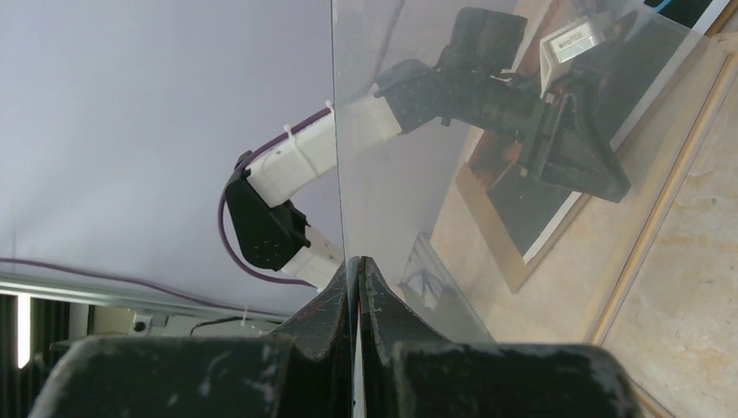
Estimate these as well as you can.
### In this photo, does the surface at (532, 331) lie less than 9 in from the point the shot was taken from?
Nope.

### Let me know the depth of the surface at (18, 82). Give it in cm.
About 66 cm.

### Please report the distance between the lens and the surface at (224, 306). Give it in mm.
About 894 mm.

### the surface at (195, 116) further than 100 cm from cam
Nope.

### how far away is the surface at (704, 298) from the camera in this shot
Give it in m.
About 0.31 m.

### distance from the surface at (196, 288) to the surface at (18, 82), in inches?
About 20 in.

